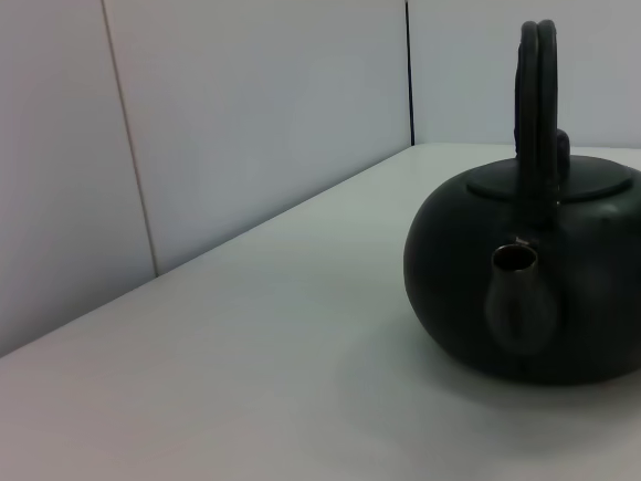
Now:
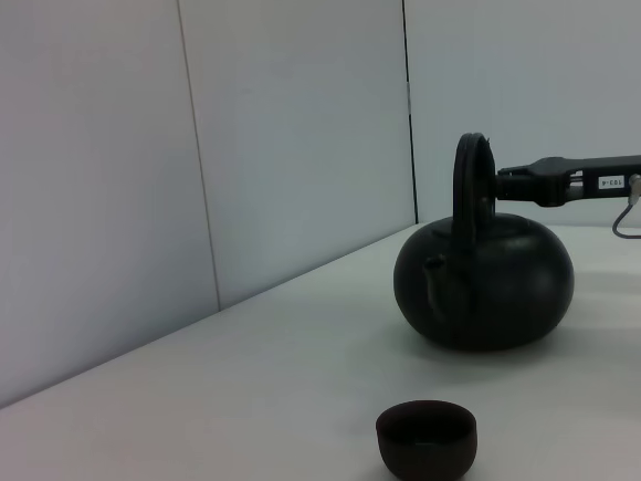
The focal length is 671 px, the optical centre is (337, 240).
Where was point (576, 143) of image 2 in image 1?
[627, 42]
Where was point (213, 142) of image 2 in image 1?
[134, 33]
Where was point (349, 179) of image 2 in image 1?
[330, 89]
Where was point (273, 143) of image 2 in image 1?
[225, 37]
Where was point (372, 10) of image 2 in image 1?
out of view
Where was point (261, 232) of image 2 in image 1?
[211, 165]
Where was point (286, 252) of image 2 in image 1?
[247, 190]
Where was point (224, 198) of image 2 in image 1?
[155, 118]
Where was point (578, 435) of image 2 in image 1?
out of view
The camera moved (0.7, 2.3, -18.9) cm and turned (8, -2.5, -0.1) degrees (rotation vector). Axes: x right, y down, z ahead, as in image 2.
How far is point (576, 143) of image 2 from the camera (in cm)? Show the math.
Same point in image 1: (627, 42)
Lens distortion: small
With the camera's turn undone = (627, 42) rotated by (-8, 2.5, 0.1) degrees = (653, 138)
Disparity in x = 653 - 576 = 77 px
Pixels from centre = 653 - 337 = 316 px
Depth = (focal length × move right - pixels from centre × move ahead) / disparity = (671 × 0.7 - 316 × (-18.9)) / 77 = (469.7 - (-5972.4)) / 77 = 6442.1 / 77 = 83.7 cm
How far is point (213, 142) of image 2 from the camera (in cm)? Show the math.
Same point in image 1: (134, 33)
Lens distortion: small
With the camera's turn undone = (134, 33) rotated by (-8, 2.5, 0.1) degrees = (172, 133)
Disparity in x = 172 - 213 = -41 px
Pixels from centre = 172 - 337 = -165 px
Depth = (focal length × move right - pixels from centre × move ahead) / disparity = (671 × 0.7 - (-165) × (-18.9)) / (-41) = (469.7 - 3118.5) / (-41) = -2648.8 / (-41) = 64.6 cm
